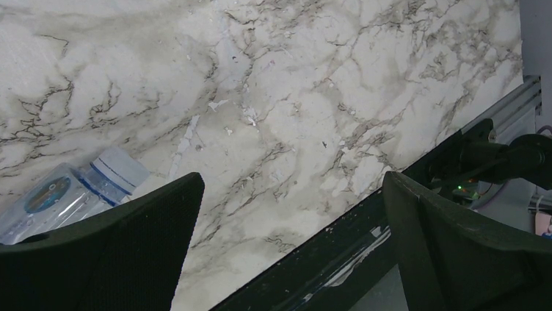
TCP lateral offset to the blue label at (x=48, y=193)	left: 6.0 inches
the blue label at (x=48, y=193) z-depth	7.6 inches
